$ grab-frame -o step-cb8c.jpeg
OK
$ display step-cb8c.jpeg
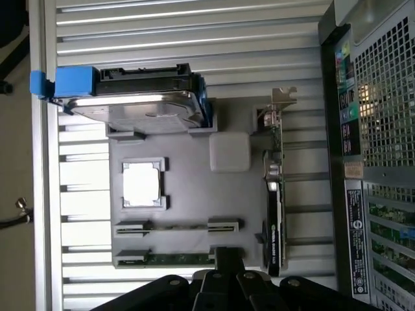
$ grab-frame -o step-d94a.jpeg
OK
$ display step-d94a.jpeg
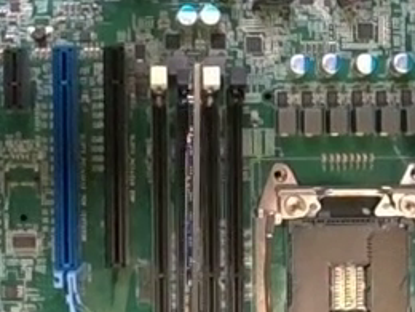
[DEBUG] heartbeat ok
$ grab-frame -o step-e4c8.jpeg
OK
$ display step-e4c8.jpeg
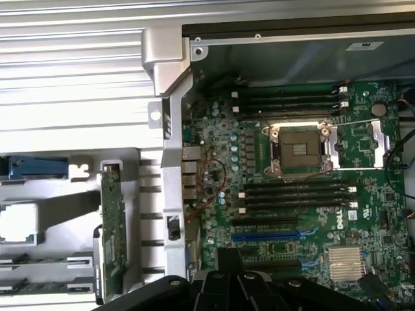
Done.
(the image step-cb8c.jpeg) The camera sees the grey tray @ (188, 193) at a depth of 12.4 in.
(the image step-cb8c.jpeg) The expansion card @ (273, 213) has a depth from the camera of 9.3 in.
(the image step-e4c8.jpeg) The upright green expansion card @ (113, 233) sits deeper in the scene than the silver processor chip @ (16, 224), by 3.3 in.
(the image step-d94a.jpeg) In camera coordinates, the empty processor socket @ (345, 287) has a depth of 10.6 in.
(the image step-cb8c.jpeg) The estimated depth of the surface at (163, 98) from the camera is 6.9 in.
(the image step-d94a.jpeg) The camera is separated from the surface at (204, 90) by 9.9 in.
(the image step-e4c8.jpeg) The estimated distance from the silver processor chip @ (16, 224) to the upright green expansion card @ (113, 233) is 4.2 in.
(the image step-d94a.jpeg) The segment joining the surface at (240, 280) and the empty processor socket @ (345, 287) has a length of 1.7 in.
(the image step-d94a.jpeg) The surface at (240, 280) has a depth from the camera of 10.4 in.
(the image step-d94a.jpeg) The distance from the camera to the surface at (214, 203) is 10.3 in.
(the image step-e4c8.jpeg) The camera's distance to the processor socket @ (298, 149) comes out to 14.1 in.
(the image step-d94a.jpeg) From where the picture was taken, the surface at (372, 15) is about 10.6 in away.
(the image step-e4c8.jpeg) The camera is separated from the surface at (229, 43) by 8.4 in.
